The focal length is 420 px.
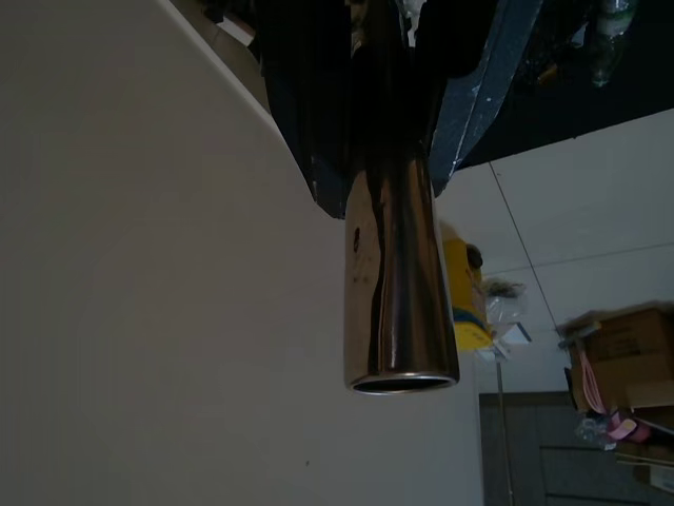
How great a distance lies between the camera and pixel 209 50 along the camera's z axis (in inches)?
32.23

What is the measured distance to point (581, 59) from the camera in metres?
0.80

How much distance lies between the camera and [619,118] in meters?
0.92

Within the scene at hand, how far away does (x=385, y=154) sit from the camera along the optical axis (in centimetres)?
7.2

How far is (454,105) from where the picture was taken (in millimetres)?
69

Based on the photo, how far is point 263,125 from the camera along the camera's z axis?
920mm

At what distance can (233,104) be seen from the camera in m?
0.85

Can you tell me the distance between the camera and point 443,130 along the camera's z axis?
7.4cm

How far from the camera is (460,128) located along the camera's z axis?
0.07m
